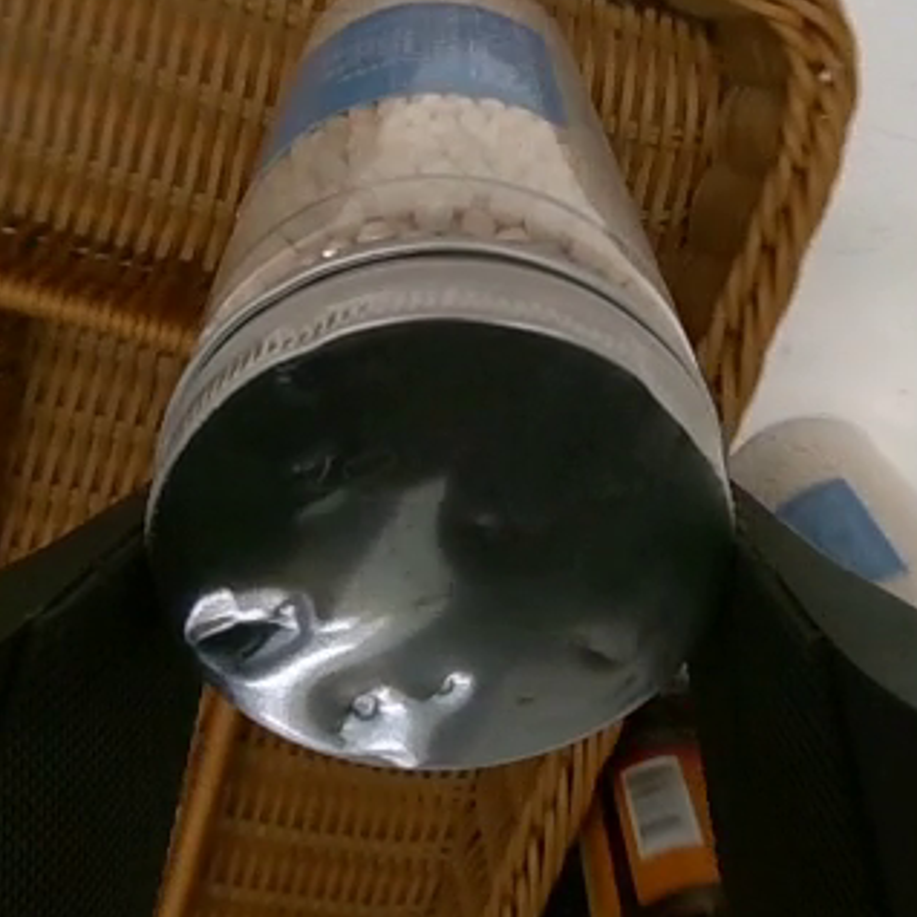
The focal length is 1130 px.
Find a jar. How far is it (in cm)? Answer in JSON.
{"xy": [436, 514], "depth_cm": 10.6}
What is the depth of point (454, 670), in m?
0.113
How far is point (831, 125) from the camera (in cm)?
25.7
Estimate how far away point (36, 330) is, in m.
0.318
